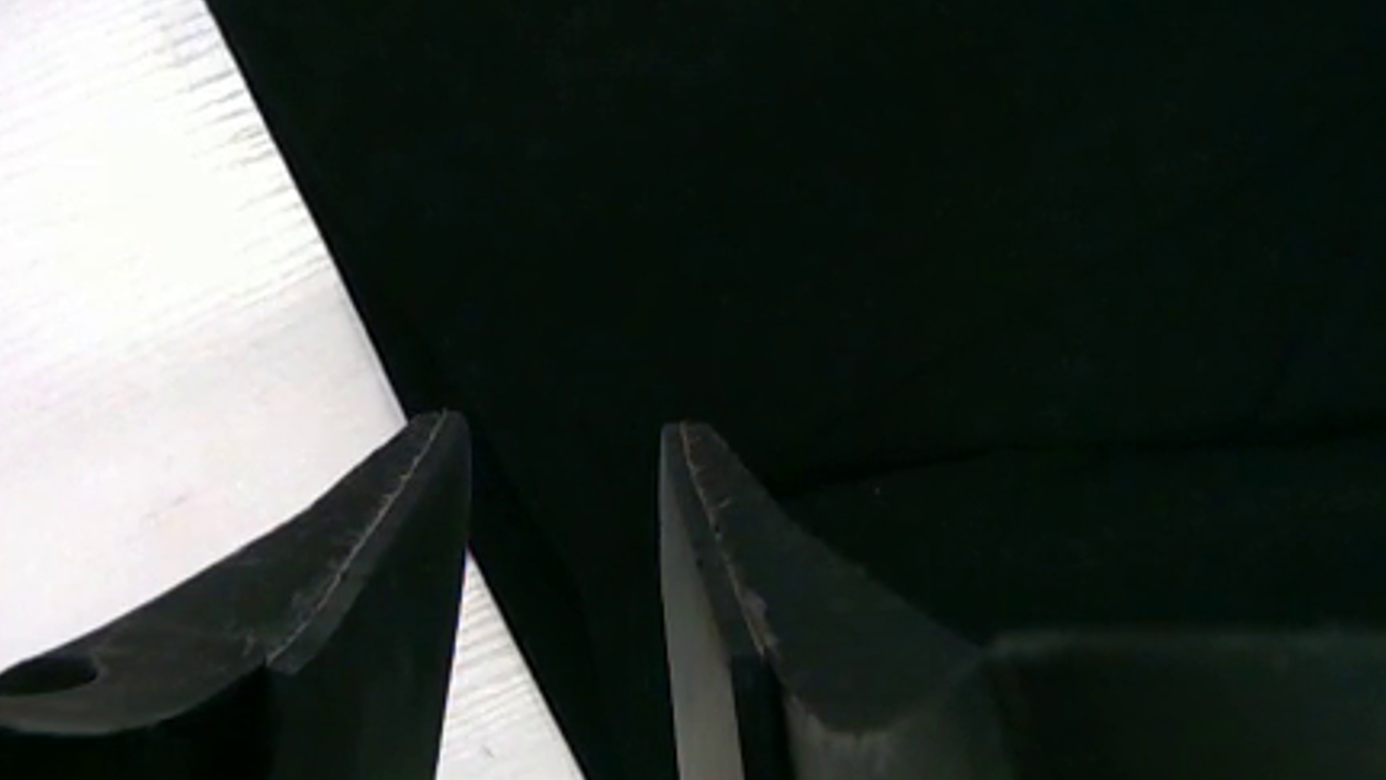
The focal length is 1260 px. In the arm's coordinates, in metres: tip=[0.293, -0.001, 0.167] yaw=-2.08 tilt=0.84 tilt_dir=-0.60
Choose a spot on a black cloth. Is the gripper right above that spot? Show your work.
Black cloth: at (1053, 81)
Going straight down, the gripper lands at: (523, 343)
Offset right in the image ≈ 0.126 m
Offset up in the image ≈ 0.062 m
Image right, in the arm's axes = (cos(yaw), sin(yaw)) = (cos(-2.08), sin(-2.08)) = (-0.487, -0.873)
Image up, in the arm's axes = (-sin(yaw), cos(yaw)) = (0.873, -0.487)
Move = offset right × image right + offset up × image up = 0.126 × (-0.487, -0.873) + 0.062 × (0.873, -0.487) = (-0.007, -0.140) m
Target = tip + move = (0.293, -0.001) + (-0.007, -0.140) = (0.286, -0.141) m
Distance to move = √((-0.007)² + (-0.140)²) = 0.140 m
Lined up (within 0.02 m)? 0.140 ≥ 0.02, so no
